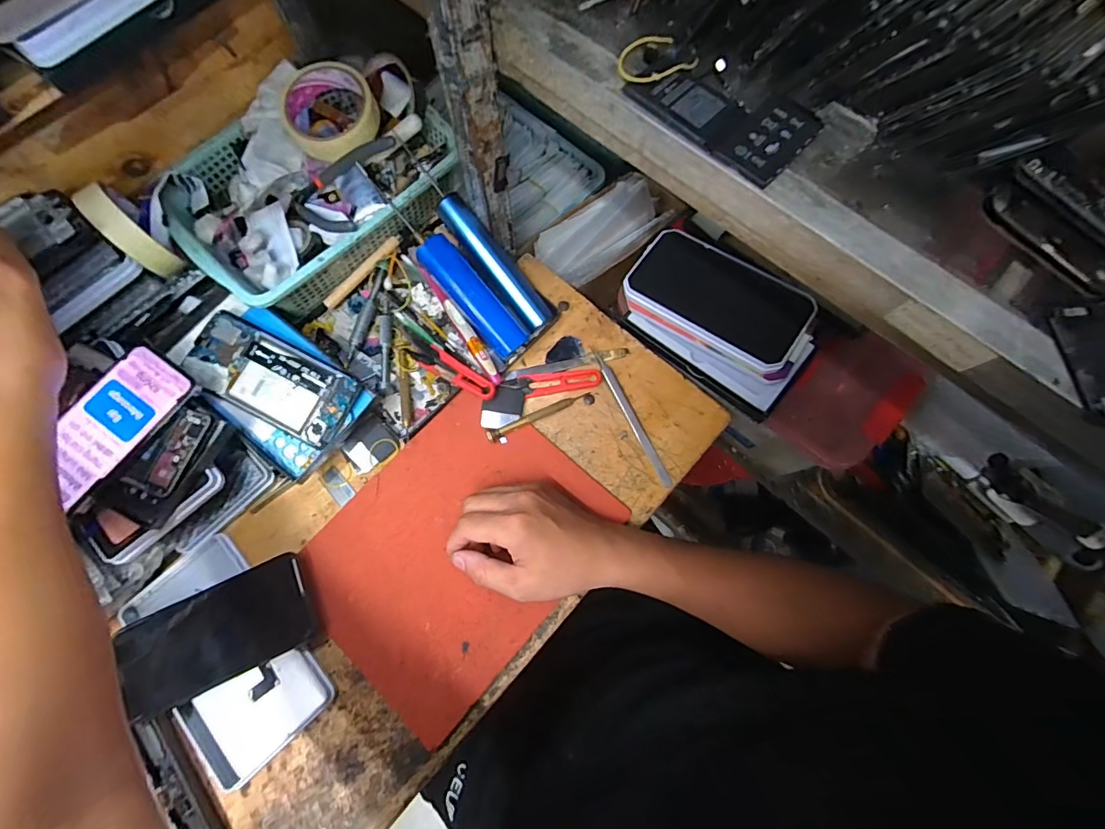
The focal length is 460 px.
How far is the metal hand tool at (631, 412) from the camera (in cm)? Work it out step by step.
Opposite edges: (617, 349), (666, 488)
True size across the view ≈ 14.6 cm
Size in pixels = √((666 - 617)² + (488 - 349)²) = 147 px
Depth = focal length × true size / size in pixels = 460 × 14.6 / 147 = 45.7 cm
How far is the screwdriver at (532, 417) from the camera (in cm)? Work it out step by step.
Opposite edges: (485, 433), (590, 393)
True size across the view ≈ 11.0 cm
Size in pixels = √((590 - 485)² + (433 - 393)²) = 112 px
Depth = focal length × true size / size in pixels = 460 × 11.0 / 112 = 45.2 cm
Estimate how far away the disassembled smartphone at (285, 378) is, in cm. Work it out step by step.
Opposite edges: (196, 338), (345, 422)
True size across the view ≈ 15.8 cm
Size in pixels = √((345 - 196)² + (422 - 338)²) = 171 px
Depth = focal length × true size / size in pixels = 460 × 15.8 / 171 = 42.5 cm
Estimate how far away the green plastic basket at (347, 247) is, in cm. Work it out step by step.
Opposite edges: (181, 252), (457, 157)
True size across the view ≈ 30.0 cm
Size in pixels = √((457 - 181)² + (252 - 157)²) = 292 px
Depth = focal length × true size / size in pixels = 460 × 30.0 / 292 = 47.3 cm
